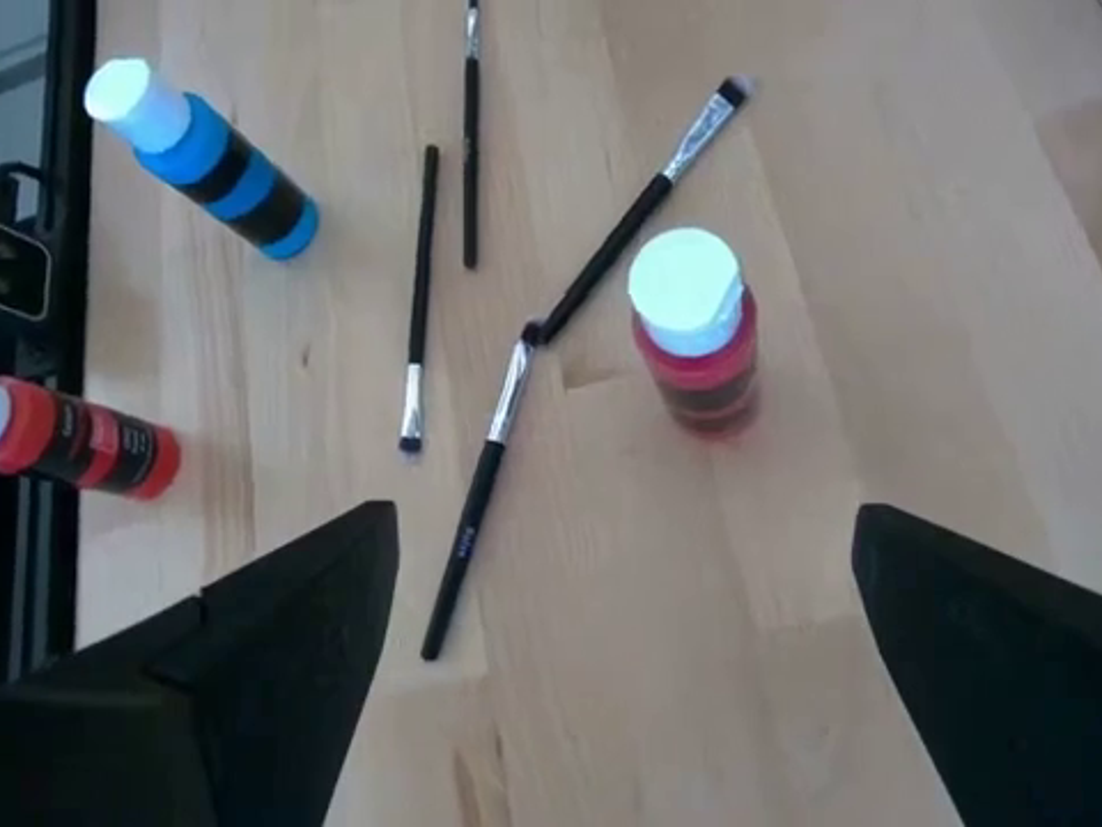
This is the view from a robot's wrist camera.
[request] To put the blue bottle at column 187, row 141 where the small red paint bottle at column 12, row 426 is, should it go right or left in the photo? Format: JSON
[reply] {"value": "left"}
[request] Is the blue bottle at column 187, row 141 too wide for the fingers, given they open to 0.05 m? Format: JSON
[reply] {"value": false}
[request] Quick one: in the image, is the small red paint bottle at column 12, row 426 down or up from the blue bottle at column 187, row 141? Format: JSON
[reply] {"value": "down"}
